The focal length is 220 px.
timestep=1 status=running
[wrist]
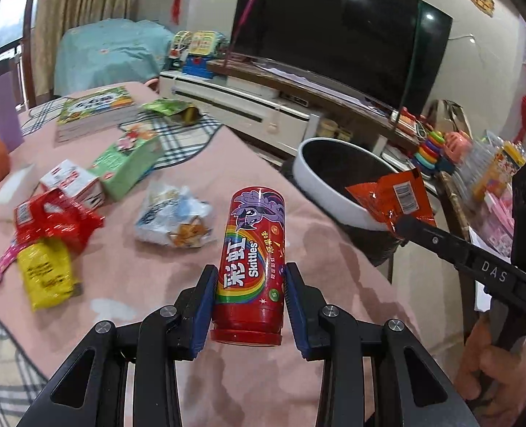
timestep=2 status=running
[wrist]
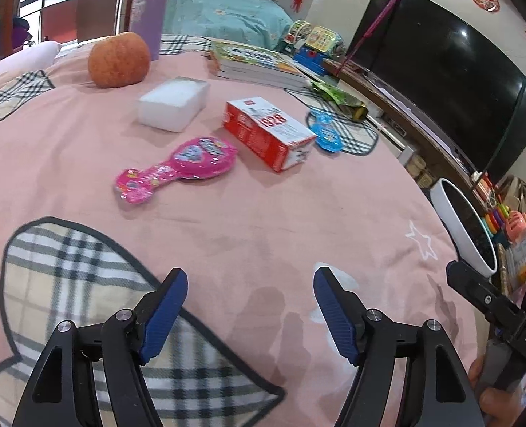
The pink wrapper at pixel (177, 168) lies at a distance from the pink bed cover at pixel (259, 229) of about 0.074 metres.
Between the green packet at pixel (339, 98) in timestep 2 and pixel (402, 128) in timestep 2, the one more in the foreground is the green packet at pixel (339, 98) in timestep 2.
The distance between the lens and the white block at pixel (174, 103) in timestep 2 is 0.168 metres.
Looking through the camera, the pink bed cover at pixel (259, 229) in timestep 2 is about 0.155 metres away.
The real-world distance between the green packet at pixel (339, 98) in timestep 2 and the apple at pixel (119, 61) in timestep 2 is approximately 0.353 metres.
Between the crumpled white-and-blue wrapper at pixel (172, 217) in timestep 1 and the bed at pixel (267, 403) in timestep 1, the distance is 0.156 metres.
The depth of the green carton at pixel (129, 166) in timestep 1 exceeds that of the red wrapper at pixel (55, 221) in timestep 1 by 0.091 metres.
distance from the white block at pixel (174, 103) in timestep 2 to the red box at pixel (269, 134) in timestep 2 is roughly 0.088 metres
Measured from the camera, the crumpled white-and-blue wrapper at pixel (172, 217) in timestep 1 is 0.168 metres away.
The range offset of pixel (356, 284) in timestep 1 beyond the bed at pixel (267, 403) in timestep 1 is 0.087 metres.
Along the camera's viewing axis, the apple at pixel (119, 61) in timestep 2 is 0.189 metres out.
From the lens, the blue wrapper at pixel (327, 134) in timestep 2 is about 0.253 metres away.
